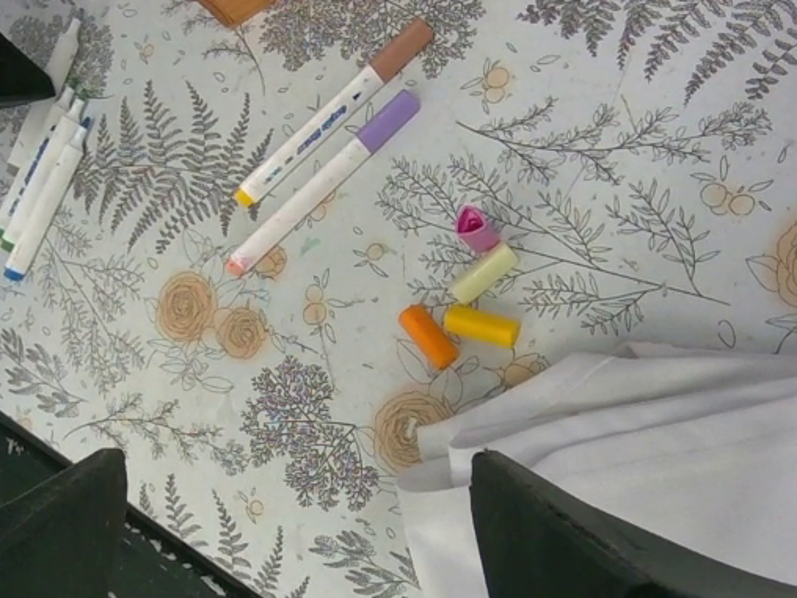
teleop check: sideways distance from claw to the white cloth near (x=772, y=459)?
=> Approximately 15.8cm to the right.
By how much should the gripper move forward to bring its tips level with the purple cap near (x=399, y=110)?
=> About 21.9cm along the axis.
aim check on the purple cap near (x=399, y=110), tolerance 3cm
Return a boolean.
=> false
